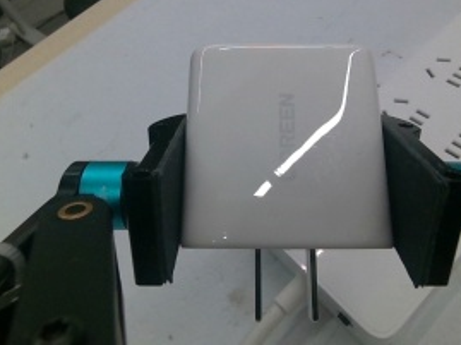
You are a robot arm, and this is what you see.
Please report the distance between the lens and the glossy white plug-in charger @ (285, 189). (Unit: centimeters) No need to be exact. 7
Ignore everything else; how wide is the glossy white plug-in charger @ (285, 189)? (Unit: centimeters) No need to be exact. 4
